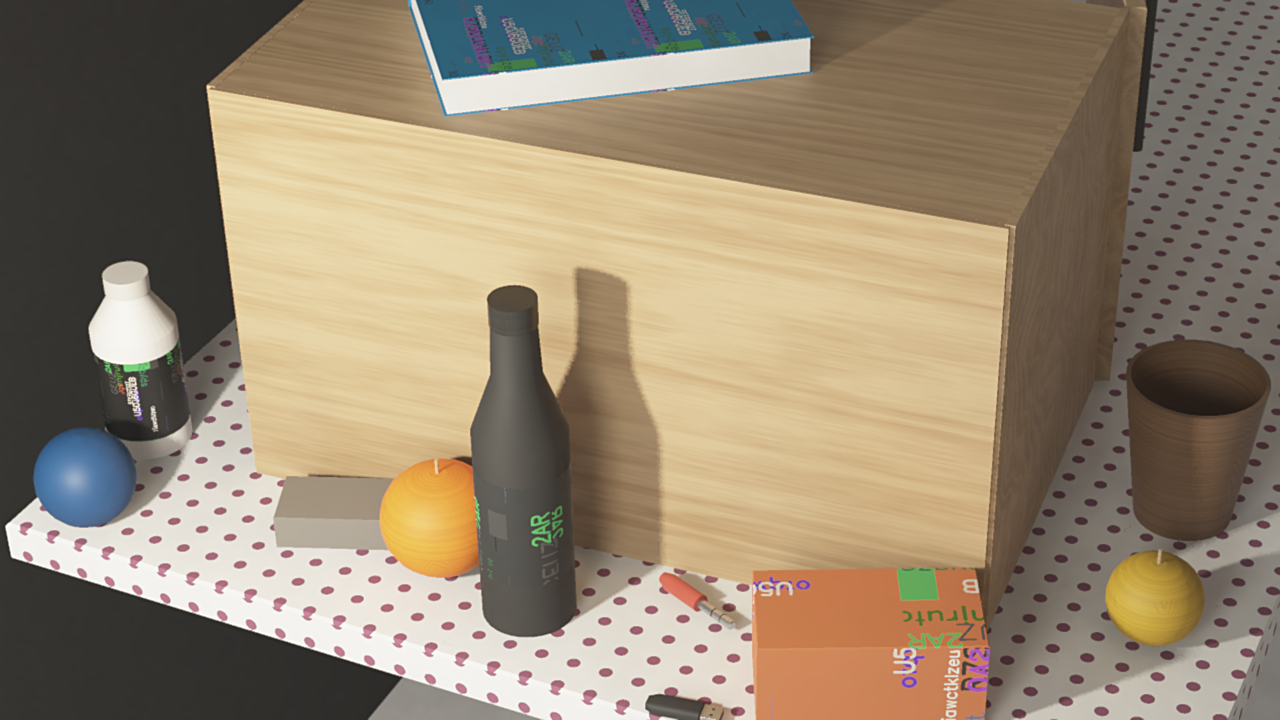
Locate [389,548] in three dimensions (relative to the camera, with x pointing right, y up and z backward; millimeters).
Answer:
(-160, -120, -1611)

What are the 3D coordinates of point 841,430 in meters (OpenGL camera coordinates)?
(0.121, -0.042, -1.523)

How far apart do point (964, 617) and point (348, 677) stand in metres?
1.296

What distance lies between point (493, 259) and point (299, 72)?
17.3 cm

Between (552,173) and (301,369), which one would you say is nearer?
(552,173)

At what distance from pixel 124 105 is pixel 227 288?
259mm

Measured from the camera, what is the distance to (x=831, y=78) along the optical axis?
5.126 feet

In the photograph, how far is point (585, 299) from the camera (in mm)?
1543

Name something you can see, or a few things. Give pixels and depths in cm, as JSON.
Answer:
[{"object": "bottle", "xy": [139, 365], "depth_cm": 170.2}, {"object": "block", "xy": [330, 513], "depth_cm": 164.7}]

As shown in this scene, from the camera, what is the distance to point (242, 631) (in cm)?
243.6

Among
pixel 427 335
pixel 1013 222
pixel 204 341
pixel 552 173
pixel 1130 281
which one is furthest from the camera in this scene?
pixel 204 341

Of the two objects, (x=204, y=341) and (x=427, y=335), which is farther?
(x=204, y=341)

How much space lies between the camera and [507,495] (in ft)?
4.976

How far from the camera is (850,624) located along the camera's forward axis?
148.1 cm

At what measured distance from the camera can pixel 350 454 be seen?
1.686 meters

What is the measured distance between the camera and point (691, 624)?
1.584 meters

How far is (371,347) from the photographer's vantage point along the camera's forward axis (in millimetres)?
1629

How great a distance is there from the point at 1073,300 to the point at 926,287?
230 mm
